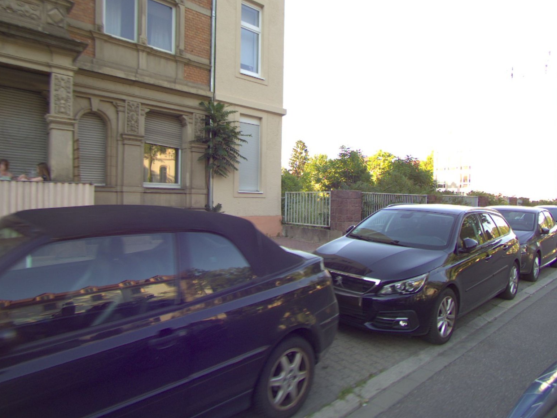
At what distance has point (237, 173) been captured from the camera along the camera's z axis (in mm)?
11454

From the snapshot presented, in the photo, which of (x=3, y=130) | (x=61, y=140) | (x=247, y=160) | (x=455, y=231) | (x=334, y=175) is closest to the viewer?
(x=455, y=231)

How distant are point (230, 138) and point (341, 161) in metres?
24.5

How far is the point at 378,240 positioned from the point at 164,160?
7.87 m

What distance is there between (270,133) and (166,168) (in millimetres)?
3737

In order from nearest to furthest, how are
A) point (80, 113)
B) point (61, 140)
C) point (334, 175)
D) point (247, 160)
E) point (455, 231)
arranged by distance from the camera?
point (455, 231)
point (61, 140)
point (80, 113)
point (247, 160)
point (334, 175)

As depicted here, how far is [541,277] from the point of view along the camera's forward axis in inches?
301

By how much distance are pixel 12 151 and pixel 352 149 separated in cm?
2944

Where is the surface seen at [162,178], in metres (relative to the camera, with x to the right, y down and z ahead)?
(-3.53, -0.88, 10.68)

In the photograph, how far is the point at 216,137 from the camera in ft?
33.1

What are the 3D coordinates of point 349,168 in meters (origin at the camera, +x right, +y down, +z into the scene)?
(7.27, -4.00, 37.11)

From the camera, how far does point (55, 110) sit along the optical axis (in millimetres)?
7095

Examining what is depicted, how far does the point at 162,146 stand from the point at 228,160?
2.02 meters

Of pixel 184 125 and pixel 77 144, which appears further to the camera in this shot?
pixel 184 125

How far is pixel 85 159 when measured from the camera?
29.0 feet

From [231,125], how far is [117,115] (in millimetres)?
3372

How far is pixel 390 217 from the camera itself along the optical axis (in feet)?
19.8

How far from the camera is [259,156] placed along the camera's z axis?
40.0 ft

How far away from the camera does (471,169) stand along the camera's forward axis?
2979 inches

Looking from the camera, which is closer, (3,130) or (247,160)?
(3,130)

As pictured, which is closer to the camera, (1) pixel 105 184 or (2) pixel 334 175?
(1) pixel 105 184

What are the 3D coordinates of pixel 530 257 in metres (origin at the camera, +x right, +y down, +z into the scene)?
(4.86, 0.89, 7.22)

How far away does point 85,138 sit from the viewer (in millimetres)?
8831
